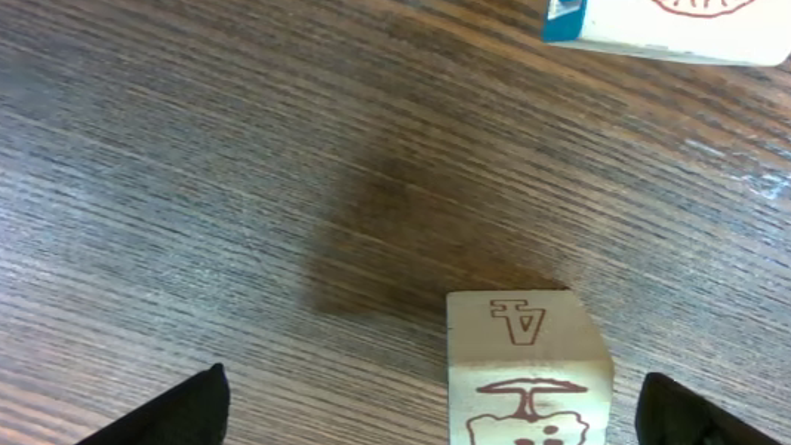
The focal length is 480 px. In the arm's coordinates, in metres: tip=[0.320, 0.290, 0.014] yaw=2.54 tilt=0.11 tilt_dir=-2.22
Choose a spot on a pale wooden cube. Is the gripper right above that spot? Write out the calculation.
Pale wooden cube: pixel (531, 371)
Where the gripper would land: (431, 329)
Offset right in the image ≈ 0.018 m
Offset up in the image ≈ 0.009 m (measured parallel to the ground, though from here the point appears below the landing spot)
Image right, in the arm's axes = (cos(yaw), sin(yaw)) = (cos(2.54), sin(2.54)) = (-0.824, 0.566)
Image up, in the arm's axes = (-sin(yaw), cos(yaw)) = (-0.566, -0.824)
Move = offset right · image right + offset up · image up = 0.018 · (-0.824, 0.566) + 0.009 · (-0.566, -0.824) = (-0.020, 0.003) m
New position = tip + move = (0.320, 0.290) + (-0.020, 0.003) = (0.300, 0.293) m
Length of the move = √((-0.020)² + 0.003²) = 0.02022 m
Lined up (within 0.02 m)? 0.02022 ≥ 0.02, so no
